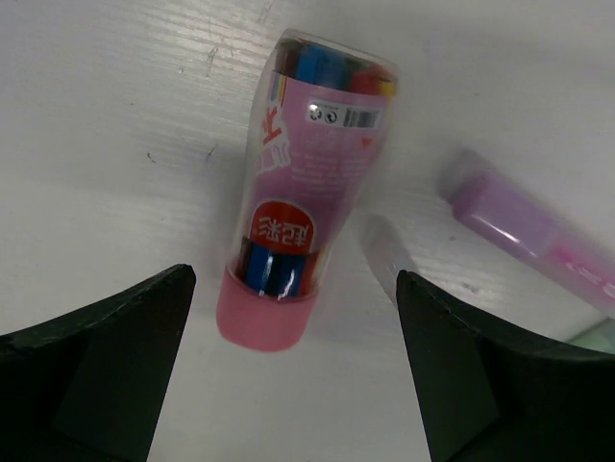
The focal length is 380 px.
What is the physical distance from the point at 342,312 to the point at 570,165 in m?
0.126

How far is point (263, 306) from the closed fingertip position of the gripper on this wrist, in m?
0.017

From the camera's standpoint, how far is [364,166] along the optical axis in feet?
0.452

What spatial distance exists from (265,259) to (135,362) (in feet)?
0.188

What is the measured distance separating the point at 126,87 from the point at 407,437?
0.815ft

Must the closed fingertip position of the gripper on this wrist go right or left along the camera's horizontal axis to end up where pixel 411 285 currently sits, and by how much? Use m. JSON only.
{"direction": "right", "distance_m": 0.042}

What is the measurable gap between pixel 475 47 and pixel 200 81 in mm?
111

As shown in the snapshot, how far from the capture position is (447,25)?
145 mm

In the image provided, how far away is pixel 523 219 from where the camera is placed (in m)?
0.164

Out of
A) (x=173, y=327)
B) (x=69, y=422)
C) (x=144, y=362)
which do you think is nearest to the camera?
(x=69, y=422)

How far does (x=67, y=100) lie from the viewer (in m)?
0.156

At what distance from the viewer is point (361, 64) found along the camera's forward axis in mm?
118

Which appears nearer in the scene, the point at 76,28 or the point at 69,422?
the point at 69,422

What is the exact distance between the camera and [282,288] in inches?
5.85

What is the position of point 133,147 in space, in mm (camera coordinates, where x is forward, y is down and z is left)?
(164, -38, 76)

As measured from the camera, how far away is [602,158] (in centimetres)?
16.5

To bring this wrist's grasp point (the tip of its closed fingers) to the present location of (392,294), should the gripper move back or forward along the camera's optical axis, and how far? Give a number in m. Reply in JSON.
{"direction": "forward", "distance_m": 0.044}

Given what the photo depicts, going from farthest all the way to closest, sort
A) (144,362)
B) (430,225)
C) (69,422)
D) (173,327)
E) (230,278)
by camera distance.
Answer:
(430,225) > (230,278) > (173,327) > (144,362) > (69,422)

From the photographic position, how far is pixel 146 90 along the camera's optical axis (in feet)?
0.507

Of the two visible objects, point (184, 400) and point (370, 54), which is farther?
point (184, 400)

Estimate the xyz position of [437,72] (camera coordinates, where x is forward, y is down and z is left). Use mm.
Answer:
(152, -65, -53)

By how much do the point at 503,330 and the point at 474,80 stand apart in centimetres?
11.1

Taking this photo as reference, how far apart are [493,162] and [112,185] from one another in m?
0.171

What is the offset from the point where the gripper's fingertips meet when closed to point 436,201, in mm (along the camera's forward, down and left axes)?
(24, -32, -66)

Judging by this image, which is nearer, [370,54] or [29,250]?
[370,54]

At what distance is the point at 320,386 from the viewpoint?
22.0 cm

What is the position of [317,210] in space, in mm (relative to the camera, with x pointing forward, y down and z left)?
(136, -9, -4)
